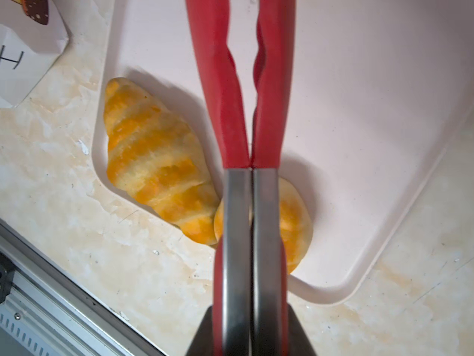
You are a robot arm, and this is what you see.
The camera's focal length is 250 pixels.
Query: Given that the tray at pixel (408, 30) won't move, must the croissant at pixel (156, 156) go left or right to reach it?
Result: Right.
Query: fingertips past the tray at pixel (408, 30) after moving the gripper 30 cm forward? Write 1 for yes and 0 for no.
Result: 1
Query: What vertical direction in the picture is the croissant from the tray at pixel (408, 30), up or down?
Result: Down.
